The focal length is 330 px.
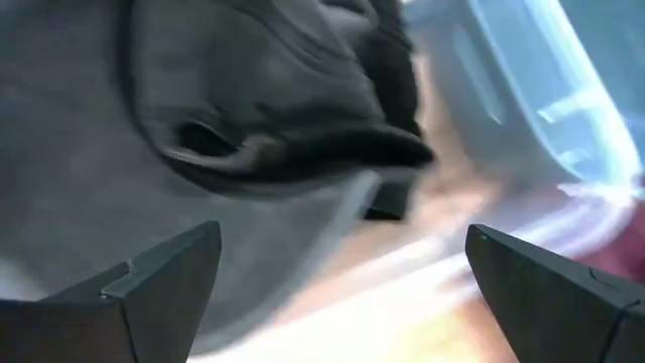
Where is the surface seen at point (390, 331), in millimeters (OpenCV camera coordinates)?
(52, 118, 260)

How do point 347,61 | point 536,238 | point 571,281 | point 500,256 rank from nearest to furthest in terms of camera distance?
point 571,281
point 500,256
point 347,61
point 536,238

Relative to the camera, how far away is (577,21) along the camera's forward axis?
0.27 meters

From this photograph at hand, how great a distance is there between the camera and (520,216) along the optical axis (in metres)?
0.26

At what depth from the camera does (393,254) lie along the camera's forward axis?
0.871 feet

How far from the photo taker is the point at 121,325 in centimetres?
6.1

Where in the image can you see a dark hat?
[263, 91]

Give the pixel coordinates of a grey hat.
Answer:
(202, 131)

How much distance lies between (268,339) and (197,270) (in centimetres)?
20.3

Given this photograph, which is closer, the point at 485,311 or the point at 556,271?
the point at 556,271

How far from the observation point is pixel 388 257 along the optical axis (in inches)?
10.45

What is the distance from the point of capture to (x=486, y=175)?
10.53 inches

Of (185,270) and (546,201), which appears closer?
(185,270)

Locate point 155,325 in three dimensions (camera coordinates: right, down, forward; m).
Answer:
(-0.037, 0.031, 0.072)

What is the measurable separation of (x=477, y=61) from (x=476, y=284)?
0.598ft

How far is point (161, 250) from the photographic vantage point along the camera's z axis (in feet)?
0.27

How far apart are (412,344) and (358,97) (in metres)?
0.20

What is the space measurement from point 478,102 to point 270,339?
0.26 m

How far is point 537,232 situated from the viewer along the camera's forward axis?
24.4 centimetres
